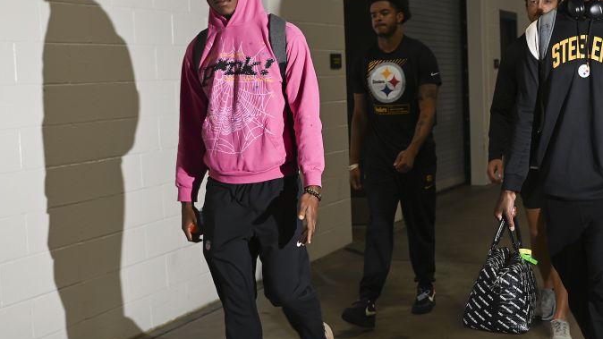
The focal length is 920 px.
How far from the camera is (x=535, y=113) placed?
3546 mm

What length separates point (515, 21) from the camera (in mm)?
13203

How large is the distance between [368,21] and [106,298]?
4571mm

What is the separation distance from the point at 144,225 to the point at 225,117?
6.23 feet

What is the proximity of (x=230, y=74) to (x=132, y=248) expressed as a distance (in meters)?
1.93

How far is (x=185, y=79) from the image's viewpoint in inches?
154

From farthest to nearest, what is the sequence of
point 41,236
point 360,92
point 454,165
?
1. point 454,165
2. point 360,92
3. point 41,236

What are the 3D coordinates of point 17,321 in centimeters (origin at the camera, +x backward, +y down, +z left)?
(-452, 72, 133)

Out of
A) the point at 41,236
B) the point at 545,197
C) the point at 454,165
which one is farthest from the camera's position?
the point at 454,165

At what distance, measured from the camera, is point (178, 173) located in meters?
4.00

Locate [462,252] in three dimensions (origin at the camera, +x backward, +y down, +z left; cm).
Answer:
(-730, 67, -130)

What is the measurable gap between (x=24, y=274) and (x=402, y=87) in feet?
7.45

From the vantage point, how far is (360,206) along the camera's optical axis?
9.09 m

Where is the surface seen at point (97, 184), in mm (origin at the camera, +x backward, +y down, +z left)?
(-5084, 82, 1085)

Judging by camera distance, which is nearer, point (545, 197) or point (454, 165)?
point (545, 197)

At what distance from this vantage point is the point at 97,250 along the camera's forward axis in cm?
508

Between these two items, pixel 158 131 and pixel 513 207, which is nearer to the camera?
pixel 513 207

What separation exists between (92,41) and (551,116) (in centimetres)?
266

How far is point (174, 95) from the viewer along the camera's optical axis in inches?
226

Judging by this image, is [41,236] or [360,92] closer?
[41,236]

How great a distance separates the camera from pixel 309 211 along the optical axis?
3.72 m

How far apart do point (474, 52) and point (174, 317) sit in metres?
7.18

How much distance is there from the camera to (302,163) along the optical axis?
3.77 m
